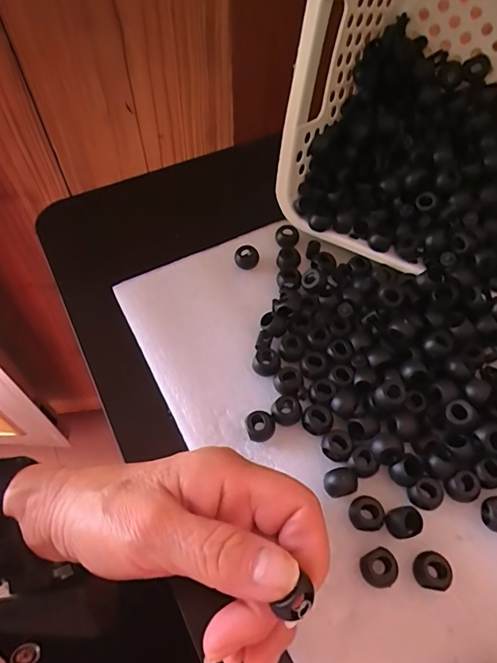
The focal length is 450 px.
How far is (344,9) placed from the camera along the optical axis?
27.7cm

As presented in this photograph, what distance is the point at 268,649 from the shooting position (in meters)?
0.185

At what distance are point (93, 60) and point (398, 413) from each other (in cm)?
42.9

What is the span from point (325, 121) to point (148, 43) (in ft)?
0.714

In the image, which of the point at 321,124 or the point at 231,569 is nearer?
the point at 231,569

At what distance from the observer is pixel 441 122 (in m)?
0.325

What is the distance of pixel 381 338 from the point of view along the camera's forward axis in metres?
0.288

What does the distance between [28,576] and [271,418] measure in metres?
0.147

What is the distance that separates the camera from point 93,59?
43.3 cm

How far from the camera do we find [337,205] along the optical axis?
1.050 feet

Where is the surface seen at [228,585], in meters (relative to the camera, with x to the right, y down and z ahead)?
(-0.007, 0.092, 0.164)

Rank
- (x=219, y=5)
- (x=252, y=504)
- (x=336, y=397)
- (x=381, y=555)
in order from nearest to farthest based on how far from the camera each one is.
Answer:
(x=252, y=504) < (x=381, y=555) < (x=336, y=397) < (x=219, y=5)

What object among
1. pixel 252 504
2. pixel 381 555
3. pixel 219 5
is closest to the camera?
pixel 252 504

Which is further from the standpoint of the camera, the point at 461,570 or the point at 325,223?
the point at 325,223

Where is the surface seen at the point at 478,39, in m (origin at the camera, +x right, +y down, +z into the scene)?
(0.160, -0.203, 0.312)

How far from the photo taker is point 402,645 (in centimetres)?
21.1

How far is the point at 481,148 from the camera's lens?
31.5 cm

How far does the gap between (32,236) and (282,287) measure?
0.434m

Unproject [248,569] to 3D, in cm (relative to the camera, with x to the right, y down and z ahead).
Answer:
(0.0, 8.6, 16.3)

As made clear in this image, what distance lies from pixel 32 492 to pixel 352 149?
29.2 cm

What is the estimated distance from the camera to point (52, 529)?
19.9 cm

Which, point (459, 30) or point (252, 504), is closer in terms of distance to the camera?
point (252, 504)

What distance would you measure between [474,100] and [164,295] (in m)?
0.261
